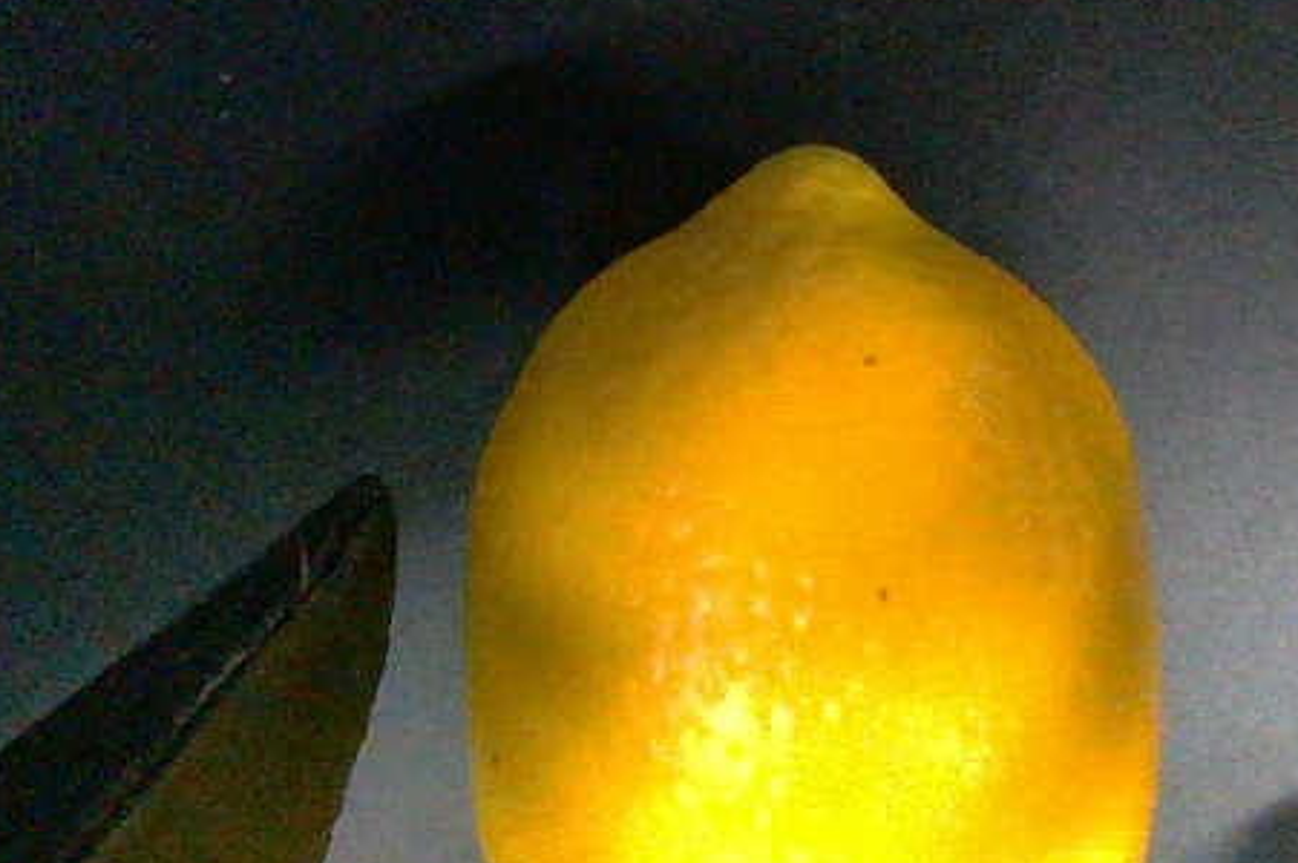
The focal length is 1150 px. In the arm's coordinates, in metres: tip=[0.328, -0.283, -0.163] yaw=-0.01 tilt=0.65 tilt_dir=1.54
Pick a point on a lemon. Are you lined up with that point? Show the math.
Lemon: pixel (818, 576)
Where the gripper would land, going straight down: (862, 526)
Gap right in the picture ~ -0.005 m
Gap up in the picture ~ -0.001 m
Picture right, in the arm's axes = (cos(yaw), sin(yaw)) = (cos(-0.01), sin(-0.01)) = (1.000, -0.010)
Picture up, in the arm's axes = (-sin(yaw), cos(yaw)) = (0.010, 1.000)
Move = gap right * picture right + gap up * picture up = -0.005 * (1.000, -0.010) + (-0.001) * (0.010, 1.000) = (-0.005, -0.001) m
Goal = tip + move = (0.328, -0.283) + (-0.005, -0.001) = (0.323, -0.284) m
Distance to move = sqrt((-0.005)**2 + (-0.001)**2) = 0.005 m
Lined up (within 0.02 m)? 0.005 < 0.02, so yes
